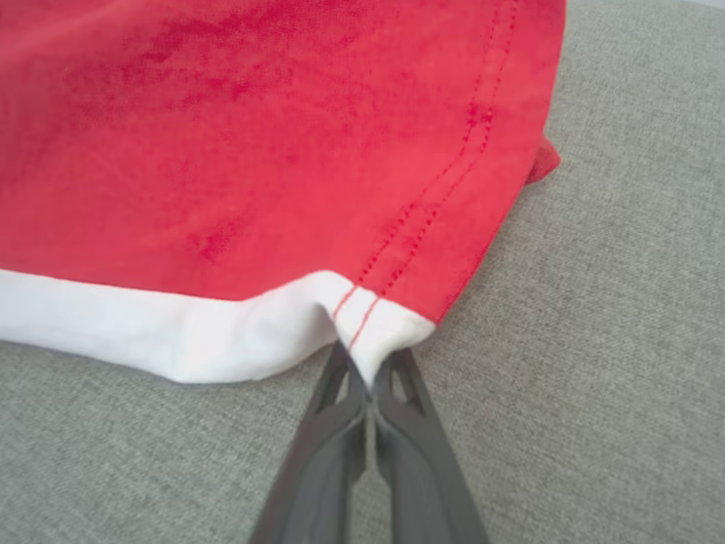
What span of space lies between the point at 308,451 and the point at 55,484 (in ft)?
0.280

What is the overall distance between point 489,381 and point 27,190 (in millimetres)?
143

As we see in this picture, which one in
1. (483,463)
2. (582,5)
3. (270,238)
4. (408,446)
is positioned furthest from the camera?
(582,5)

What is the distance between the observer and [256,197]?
0.137 m

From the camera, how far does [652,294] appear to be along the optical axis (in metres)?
0.125

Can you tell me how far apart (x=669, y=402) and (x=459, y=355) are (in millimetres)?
51

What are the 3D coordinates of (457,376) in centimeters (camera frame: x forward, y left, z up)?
(11.8, -2.4, -2.6)

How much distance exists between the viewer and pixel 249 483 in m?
0.111

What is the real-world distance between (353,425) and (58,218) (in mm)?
116

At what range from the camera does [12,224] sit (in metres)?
0.143

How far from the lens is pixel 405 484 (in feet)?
0.218

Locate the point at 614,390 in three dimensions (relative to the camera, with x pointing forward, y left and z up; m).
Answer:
(0.112, -0.061, -0.029)

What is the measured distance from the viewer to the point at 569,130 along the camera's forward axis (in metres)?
0.165

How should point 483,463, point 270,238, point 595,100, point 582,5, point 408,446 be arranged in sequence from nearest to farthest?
point 408,446 < point 483,463 < point 270,238 < point 595,100 < point 582,5

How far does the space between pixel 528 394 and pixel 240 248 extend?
84 millimetres

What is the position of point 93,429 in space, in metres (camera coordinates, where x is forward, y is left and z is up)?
(0.122, 0.068, -0.040)

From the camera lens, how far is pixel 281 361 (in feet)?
0.383

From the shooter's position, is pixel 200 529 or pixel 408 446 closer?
pixel 408 446

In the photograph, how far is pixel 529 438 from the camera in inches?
4.27

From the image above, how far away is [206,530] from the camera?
107mm

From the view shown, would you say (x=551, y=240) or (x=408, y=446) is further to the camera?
(x=551, y=240)

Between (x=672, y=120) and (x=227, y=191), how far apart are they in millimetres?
156

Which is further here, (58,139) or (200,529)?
(58,139)
